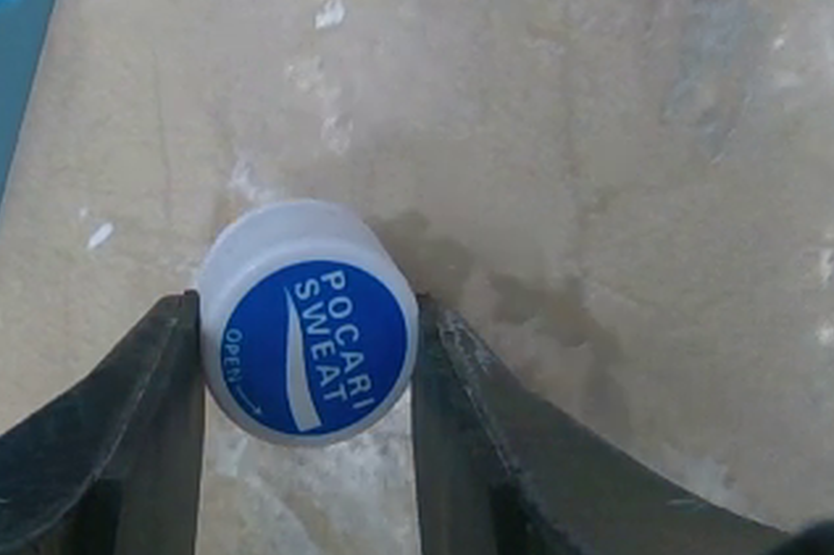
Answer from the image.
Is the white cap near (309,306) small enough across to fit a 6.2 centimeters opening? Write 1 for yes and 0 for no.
1

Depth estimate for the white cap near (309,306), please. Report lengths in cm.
About 13.0 centimeters.

